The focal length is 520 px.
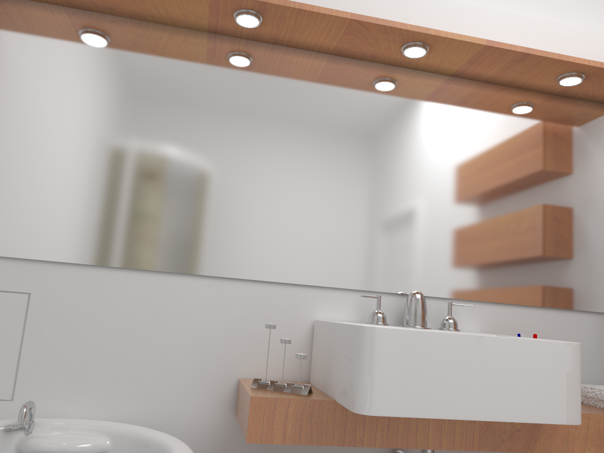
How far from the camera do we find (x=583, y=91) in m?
2.13

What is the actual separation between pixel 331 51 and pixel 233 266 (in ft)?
2.92

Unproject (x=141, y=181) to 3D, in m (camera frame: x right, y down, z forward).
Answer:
(-0.55, -0.15, 1.79)

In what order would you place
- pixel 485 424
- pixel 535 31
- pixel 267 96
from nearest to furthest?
pixel 485 424 < pixel 267 96 < pixel 535 31

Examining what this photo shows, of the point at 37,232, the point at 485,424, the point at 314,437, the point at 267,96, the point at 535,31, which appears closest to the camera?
the point at 314,437

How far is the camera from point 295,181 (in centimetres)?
190

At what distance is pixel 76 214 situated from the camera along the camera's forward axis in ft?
5.69

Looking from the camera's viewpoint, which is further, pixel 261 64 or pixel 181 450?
pixel 261 64

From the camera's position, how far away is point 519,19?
2.05 meters

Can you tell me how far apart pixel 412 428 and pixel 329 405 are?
255 millimetres

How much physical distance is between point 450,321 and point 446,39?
0.99 m

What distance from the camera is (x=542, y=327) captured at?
2032 millimetres

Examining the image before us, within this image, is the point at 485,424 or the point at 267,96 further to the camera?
the point at 267,96

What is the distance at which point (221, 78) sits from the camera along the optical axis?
74.9 inches

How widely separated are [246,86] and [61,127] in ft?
2.14

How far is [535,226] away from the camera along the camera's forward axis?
6.83 ft

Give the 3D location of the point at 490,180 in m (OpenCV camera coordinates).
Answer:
(0.75, -0.18, 2.07)

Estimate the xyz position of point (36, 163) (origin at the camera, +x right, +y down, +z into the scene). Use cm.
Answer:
(-88, -21, 173)

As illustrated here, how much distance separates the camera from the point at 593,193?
7.08ft

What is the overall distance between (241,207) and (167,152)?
0.32m

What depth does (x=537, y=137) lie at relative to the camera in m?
2.14

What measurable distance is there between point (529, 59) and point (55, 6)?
170 cm

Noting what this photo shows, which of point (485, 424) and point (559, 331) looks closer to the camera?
point (485, 424)
